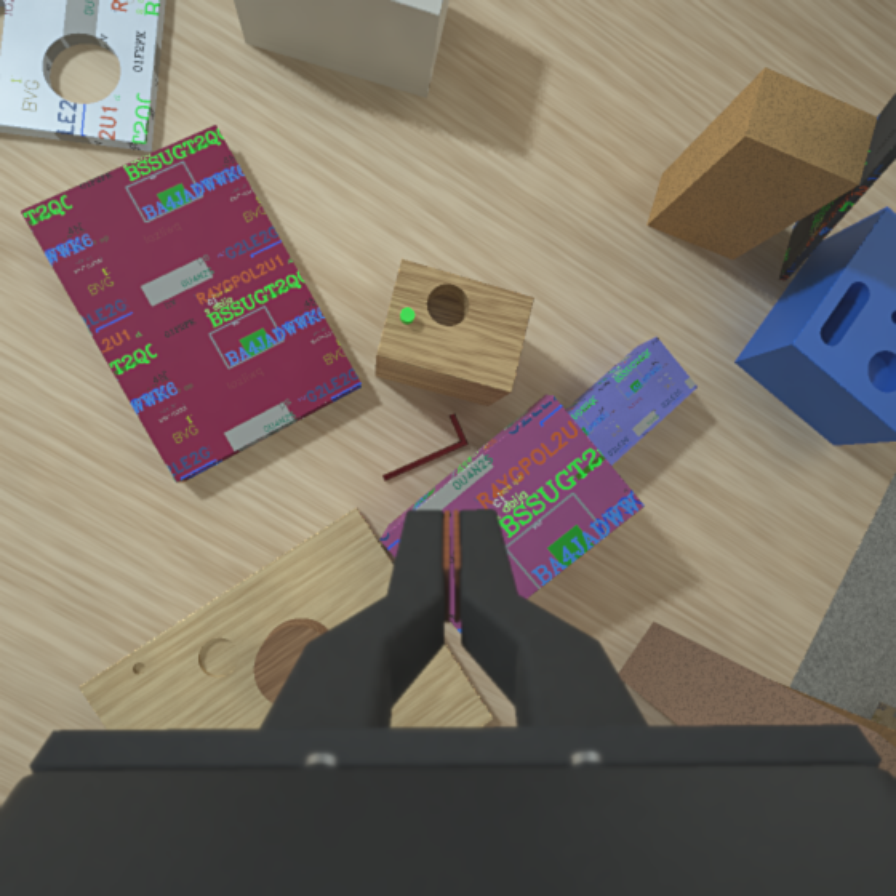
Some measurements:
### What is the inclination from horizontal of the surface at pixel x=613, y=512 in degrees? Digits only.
14

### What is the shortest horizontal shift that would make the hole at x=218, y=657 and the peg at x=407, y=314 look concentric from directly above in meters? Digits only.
0.236

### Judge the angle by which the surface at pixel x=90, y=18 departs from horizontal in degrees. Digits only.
0

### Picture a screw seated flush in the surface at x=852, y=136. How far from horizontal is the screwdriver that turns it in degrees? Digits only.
90

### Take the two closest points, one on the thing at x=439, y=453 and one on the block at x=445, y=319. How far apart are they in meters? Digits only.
0.011

